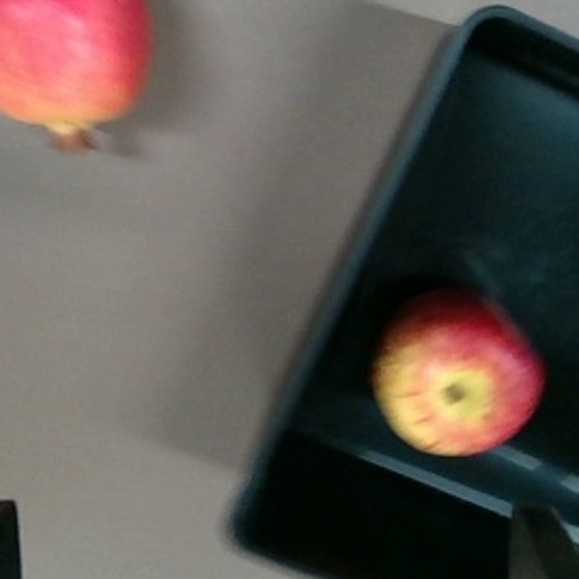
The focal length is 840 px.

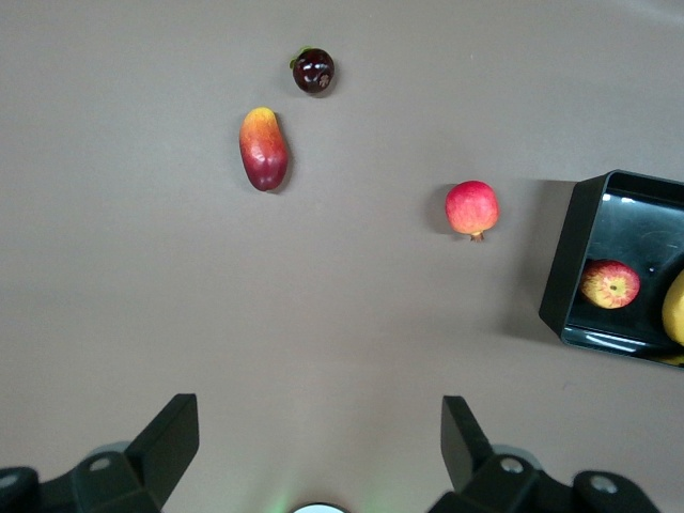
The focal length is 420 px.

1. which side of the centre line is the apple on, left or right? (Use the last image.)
right
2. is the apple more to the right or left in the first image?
right
